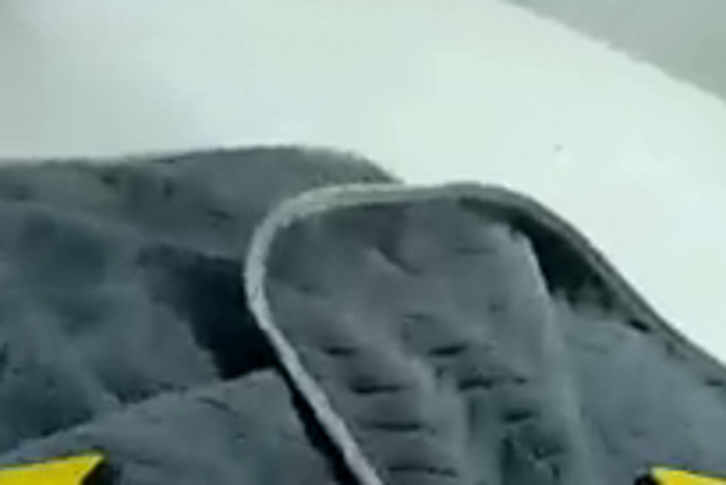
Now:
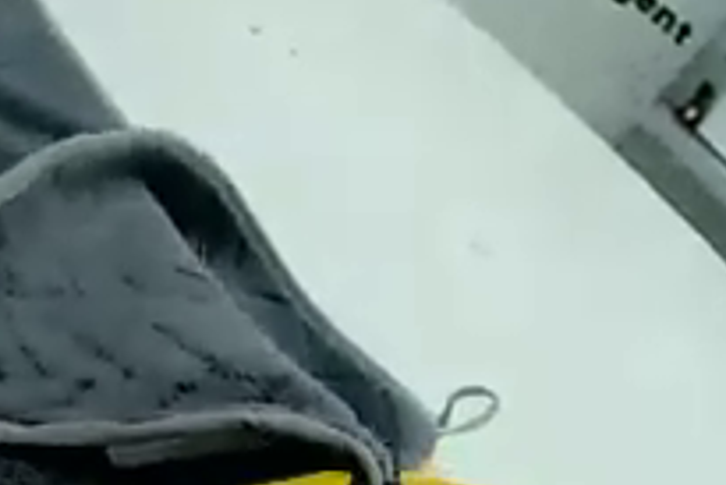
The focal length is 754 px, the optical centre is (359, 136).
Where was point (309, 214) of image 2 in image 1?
[685, 300]
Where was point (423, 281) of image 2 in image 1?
out of view
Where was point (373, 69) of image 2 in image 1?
[656, 158]
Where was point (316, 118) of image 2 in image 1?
[643, 215]
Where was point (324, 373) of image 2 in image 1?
out of view
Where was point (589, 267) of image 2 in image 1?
out of view
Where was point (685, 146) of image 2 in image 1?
out of view
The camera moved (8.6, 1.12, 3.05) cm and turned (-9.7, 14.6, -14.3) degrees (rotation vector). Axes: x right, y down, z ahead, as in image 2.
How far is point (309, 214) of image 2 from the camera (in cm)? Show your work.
Same point in image 1: (685, 300)
Lens distortion: too large to triangulate
Estimated depth ≈ 40.5 cm
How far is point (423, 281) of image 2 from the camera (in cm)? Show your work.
Same point in image 1: out of view, so can't triangulate
Estimated depth ≈ 42.2 cm
